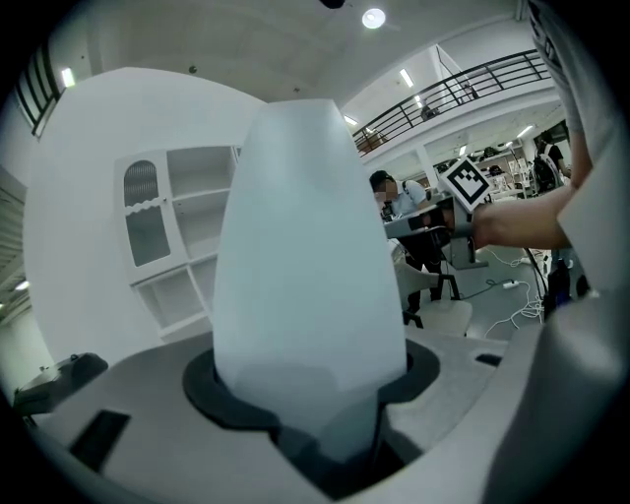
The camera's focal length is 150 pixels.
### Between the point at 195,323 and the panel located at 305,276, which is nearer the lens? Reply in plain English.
Of the panel located at 305,276 and the point at 195,323, the lower depth value goes to the panel located at 305,276.

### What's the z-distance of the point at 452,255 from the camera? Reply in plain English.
The distance from the camera to the point at 452,255 is 18.4 cm.

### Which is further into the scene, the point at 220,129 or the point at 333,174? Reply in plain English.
Between the point at 333,174 and the point at 220,129, the one that lies farther from the camera is the point at 220,129.

